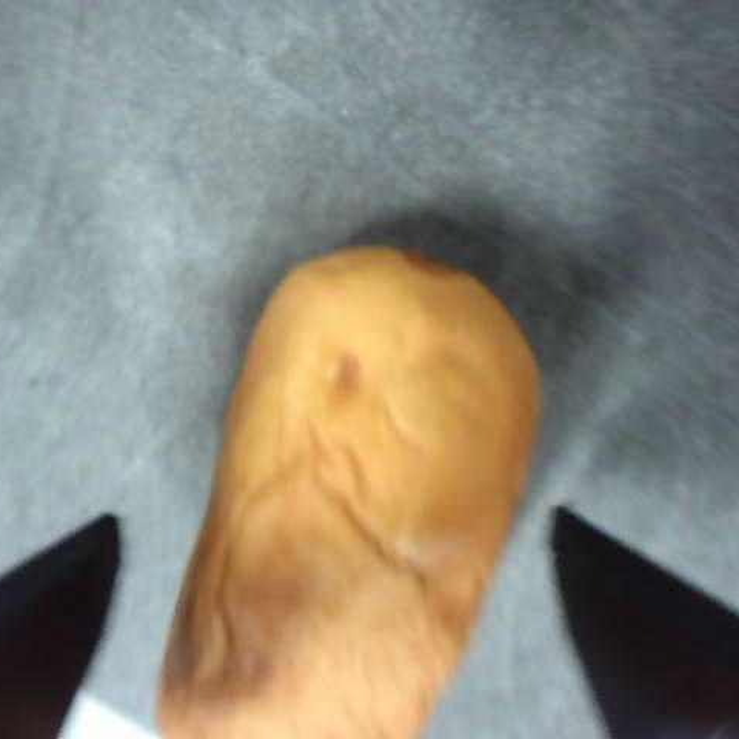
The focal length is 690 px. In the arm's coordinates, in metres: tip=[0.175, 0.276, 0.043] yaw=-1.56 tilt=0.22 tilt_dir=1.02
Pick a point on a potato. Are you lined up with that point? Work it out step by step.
Potato: at (381, 419)
Going straight down, the gripper lands at: (339, 533)
Gap right in the image: about 0.009 m
Gap up in the image: about 0.029 m
Image right, in the arm's axes = (cos(yaw), sin(yaw)) = (cos(-1.56), sin(-1.56)) = (0.011, -1.000)
Image up, in the arm's axes = (-sin(yaw), cos(yaw)) = (1.000, 0.011)
Move = gap right * image right + gap up * image up = 0.009 * (0.011, -1.000) + 0.029 * (1.000, 0.011) = (0.029, -0.009) m
Goal = tip + move = (0.175, 0.276) + (0.029, -0.009) = (0.204, 0.267) m
Length of the move = sqrt(0.029^2 + (-0.009)^2) = 0.030 m
Lined up (within 0.02 m)? 0.030 >= 0.02, so no
